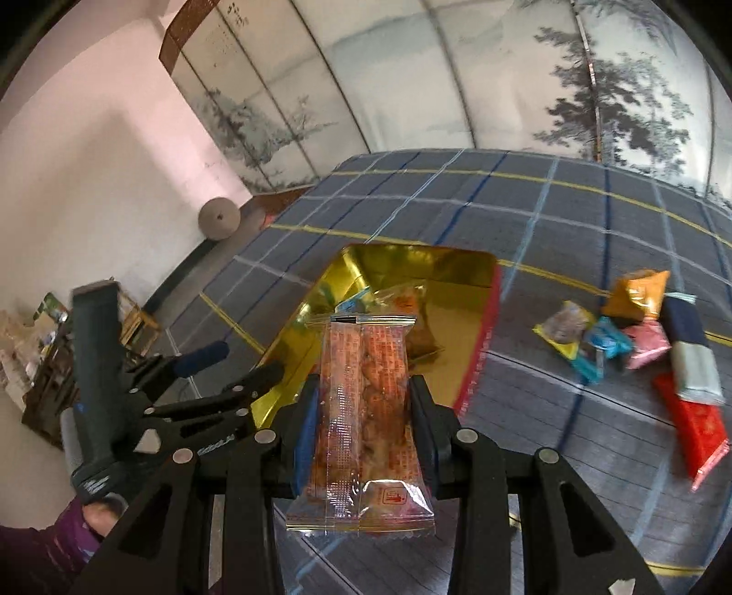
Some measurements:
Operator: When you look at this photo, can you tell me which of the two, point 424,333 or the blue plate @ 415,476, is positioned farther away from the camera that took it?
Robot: Not in view.
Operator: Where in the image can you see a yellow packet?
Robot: 565,327
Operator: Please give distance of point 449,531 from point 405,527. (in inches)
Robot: Approx. 3.9 inches.
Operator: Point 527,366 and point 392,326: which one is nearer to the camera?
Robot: Point 392,326.
